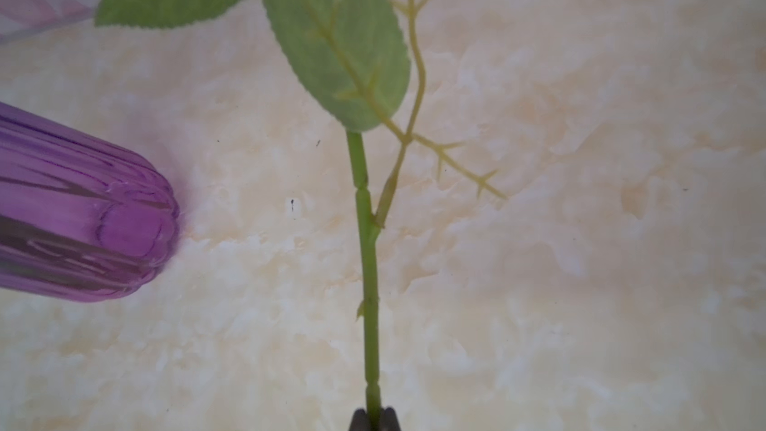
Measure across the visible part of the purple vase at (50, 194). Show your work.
Physical size ≈ 9.1 cm
Endpoints: (31, 292), (64, 126)
Size in pixels = √((64 − 31)² + (292 − 126)²) = 169 px
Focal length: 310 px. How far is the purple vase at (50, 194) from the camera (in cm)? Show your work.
Distance = focal length × physical size / size in pixels = 310 × 9.1 / 169 = 16.7 cm
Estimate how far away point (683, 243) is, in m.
0.178
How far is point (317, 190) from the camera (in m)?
0.224
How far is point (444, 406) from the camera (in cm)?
18.5
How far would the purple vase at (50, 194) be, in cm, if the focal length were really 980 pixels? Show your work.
Distance = focal length × physical size / size in pixels = 980 × 9.1 / 169 = 52.8 cm
